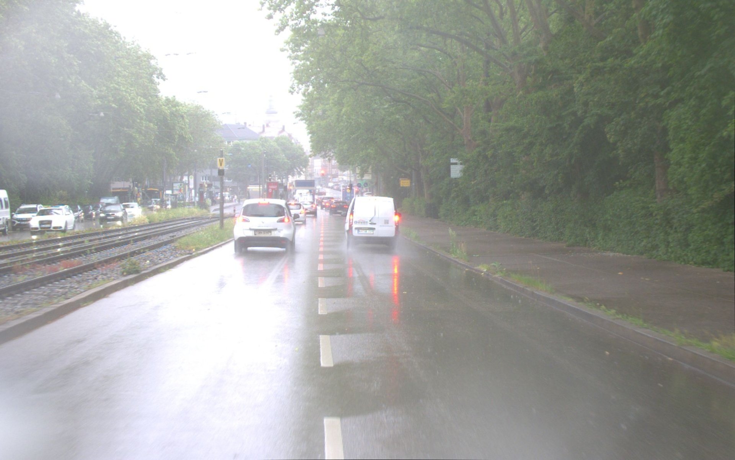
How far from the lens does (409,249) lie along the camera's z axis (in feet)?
140

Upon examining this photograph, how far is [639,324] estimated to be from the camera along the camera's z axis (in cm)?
1574

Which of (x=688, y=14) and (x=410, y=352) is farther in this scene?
(x=688, y=14)

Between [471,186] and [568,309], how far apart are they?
4703 cm

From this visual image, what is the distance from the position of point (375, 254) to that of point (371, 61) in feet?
115

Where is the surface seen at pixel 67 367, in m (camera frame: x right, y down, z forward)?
(-2.77, 1.31, 12.21)

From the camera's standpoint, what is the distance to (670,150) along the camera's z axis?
30.6 m

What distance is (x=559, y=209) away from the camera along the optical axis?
4494 centimetres

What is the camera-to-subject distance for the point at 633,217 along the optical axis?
34769mm

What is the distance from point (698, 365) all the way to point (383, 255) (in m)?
30.1

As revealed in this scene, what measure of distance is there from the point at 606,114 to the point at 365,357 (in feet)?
83.3

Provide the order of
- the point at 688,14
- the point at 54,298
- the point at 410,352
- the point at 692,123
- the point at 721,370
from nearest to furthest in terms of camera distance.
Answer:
the point at 721,370 → the point at 410,352 → the point at 54,298 → the point at 688,14 → the point at 692,123

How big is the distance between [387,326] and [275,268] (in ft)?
72.9

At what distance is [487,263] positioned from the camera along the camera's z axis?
32853 millimetres

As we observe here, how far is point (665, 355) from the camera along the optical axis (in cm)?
1403

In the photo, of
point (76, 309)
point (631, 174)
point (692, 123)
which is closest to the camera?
point (76, 309)

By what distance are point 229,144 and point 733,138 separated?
3275 centimetres

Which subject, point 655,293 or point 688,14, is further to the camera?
point 688,14

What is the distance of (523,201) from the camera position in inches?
2126

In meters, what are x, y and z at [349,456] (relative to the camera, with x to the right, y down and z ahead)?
(-0.09, 1.40, 8.01)

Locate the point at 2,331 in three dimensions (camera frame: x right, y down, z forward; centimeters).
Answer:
(-400, 116, 1446)

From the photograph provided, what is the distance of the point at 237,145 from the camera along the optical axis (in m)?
54.4

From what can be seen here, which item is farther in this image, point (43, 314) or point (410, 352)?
point (43, 314)
